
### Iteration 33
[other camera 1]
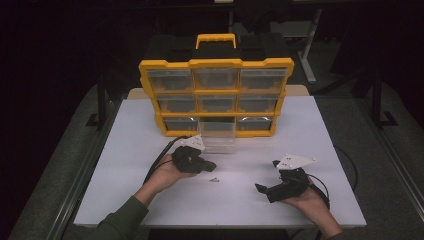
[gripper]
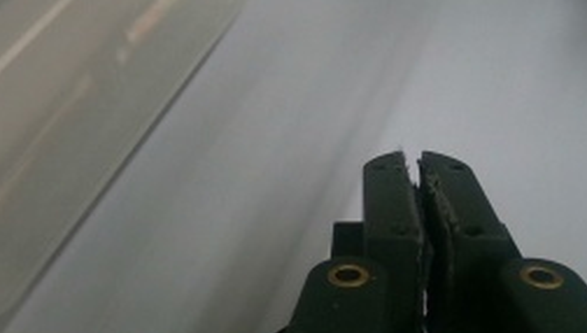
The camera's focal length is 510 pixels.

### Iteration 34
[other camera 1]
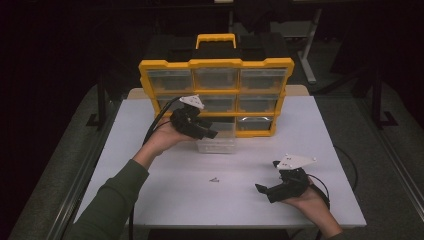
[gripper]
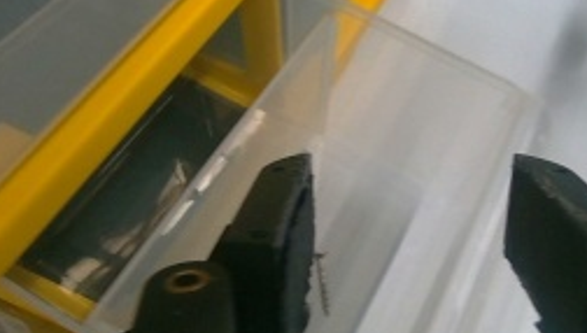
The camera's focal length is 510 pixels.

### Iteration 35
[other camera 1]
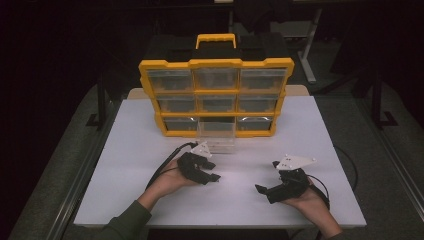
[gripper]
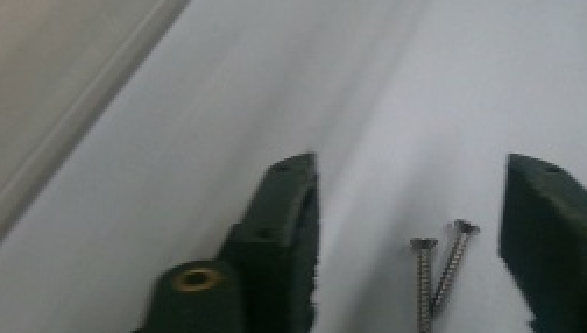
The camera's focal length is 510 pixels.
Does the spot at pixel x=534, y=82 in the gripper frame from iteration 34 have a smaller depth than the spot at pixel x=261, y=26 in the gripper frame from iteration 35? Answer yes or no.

No

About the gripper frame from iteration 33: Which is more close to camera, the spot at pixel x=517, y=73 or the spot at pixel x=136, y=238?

The spot at pixel x=136, y=238

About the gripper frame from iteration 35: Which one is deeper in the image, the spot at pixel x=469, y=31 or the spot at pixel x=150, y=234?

The spot at pixel x=469, y=31

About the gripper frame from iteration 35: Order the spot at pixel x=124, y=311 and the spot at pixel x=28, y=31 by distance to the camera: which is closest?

The spot at pixel x=124, y=311

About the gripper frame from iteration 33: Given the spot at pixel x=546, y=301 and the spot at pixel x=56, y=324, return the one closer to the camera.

The spot at pixel x=546, y=301

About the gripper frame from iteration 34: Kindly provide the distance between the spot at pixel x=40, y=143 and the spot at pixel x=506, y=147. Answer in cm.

About 11.7 cm

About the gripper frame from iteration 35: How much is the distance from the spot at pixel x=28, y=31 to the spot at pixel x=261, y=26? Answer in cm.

About 6.5 cm

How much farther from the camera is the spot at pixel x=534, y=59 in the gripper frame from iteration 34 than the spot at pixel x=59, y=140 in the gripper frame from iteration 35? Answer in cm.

14.7 cm

